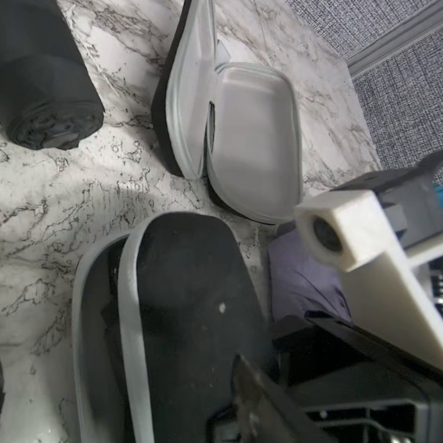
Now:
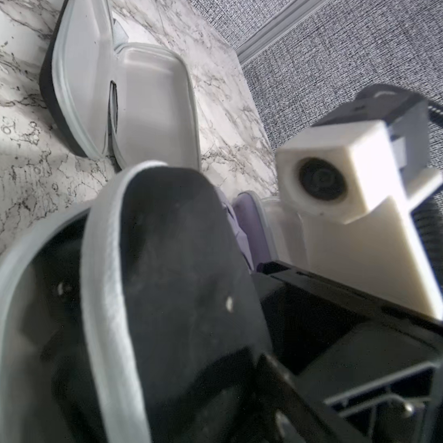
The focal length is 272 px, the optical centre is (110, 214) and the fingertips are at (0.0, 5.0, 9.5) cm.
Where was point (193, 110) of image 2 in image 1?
[297, 132]
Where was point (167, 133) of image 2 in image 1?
[266, 156]
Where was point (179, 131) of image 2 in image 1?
[278, 154]
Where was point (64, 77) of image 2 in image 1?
[177, 105]
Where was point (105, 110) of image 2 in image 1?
[203, 131]
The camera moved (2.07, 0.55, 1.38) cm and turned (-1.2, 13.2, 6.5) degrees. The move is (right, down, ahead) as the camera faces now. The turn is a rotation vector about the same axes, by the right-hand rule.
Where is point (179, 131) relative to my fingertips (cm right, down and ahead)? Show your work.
Match in image 1: (278, 154)
Lens distortion: small
With the camera's turn undone = (278, 154) rotated by (1.2, -13.2, -6.5) degrees = (195, 141)
Shift in x = 195 − 179 = 16 px
Pixels from centre = 195 − 110 = 85 px
Depth = (focal length × move right − pixels from centre × move ahead) / shift = (272 × 2.07 − 85 × 1.38) / 16 = (563.04 − 117.3) / 16 = 445.74 / 16 = 27.9 cm
Right of the camera ≈ 7.0 cm
Down from the camera ≈ -7.9 cm
From the fingertips = (right, down, depth) − fingertips = (7.0, -7.9, 27.9) − (0.0, 5.0, 9.5) = (7.0, -12.9, 18.4) cm
Between the fingers? no
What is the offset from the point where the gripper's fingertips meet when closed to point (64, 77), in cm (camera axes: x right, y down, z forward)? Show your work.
Match in image 1: (177, 105)
Lens distortion: small
With the camera's turn undone = (177, 105) rotated by (1.2, -13.2, -6.5) degrees = (101, 98)
Shift in x = 101 − 64 = 37 px
Pixels from centre = 101 − 110 = -9 px
Depth = (focal length × move right − pixels from centre × move ahead) / shift = (272 × 2.07 − (-9) × 1.38) / 37 = (563.04 − (-12.42)) / 37 = 575.46 / 37 = 15.6 cm
Right of the camera ≈ -2.7 cm
Down from the camera ≈ -7.3 cm
From the fingertips = (right, down, depth) − fingertips = (-2.7, -7.3, 15.6) − (0.0, 5.0, 9.5) = (-2.7, -12.3, 6.1) cm
Between the fingers? no
